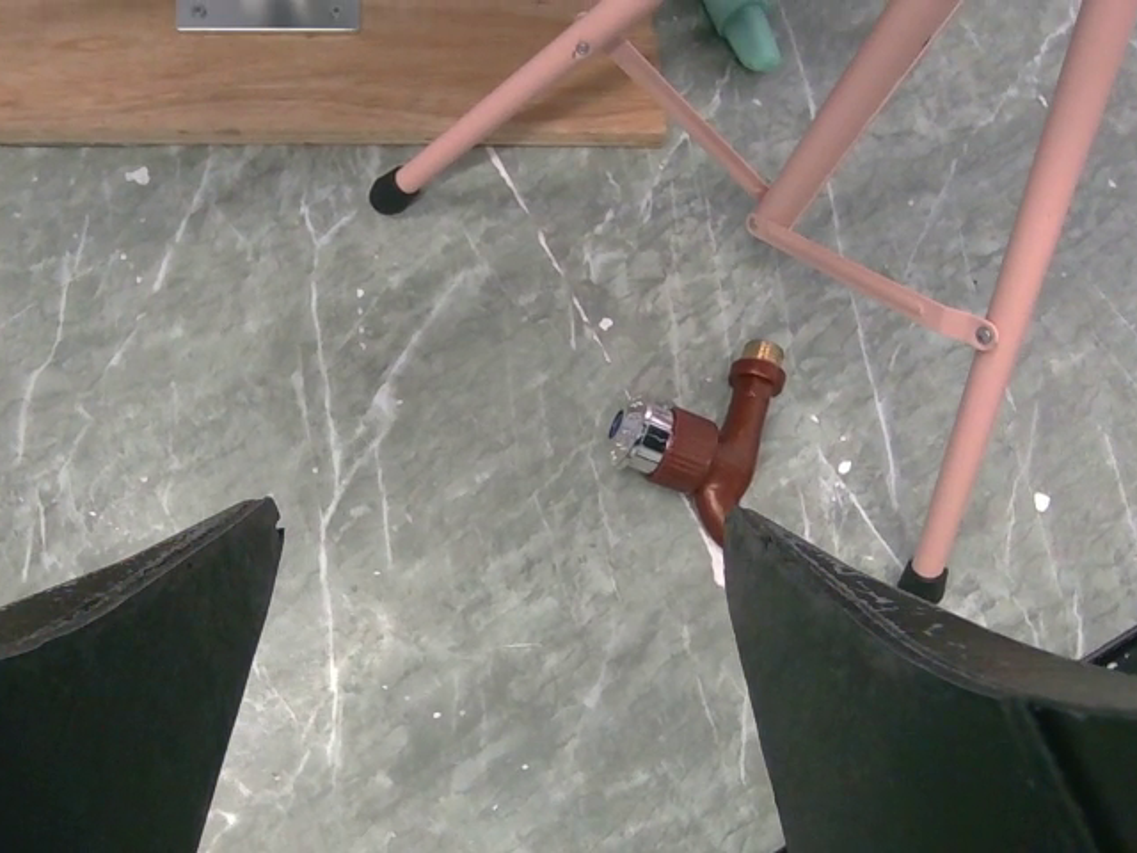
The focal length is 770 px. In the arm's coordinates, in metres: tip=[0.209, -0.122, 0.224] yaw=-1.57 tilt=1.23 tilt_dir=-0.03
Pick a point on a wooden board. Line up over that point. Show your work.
Wooden board: at (15, 71)
Spot straight below the gripper: (466, 627)
Error right in the picture ≈ -0.252 m
Error up in the picture ≈ 0.276 m
Picture right, in the arm's axes = (cos(yaw), sin(yaw)) = (cos(-1.57), sin(-1.57)) = (0.001, -1.000)
Picture up, in the arm's axes = (-sin(yaw), cos(yaw)) = (1.000, 0.001)
Move = error right × picture right + error up × picture up = -0.252 × (0.001, -1.000) + 0.276 × (1.000, 0.001) = (0.276, 0.252) m
Target = tip + move = (0.209, -0.122) + (0.276, 0.252) = (0.485, 0.130) m
Length of the move = √(0.276² + 0.252²) = 0.374 m
Lined up before moving (within 0.02 m)? 0.374 ≥ 0.02, so no
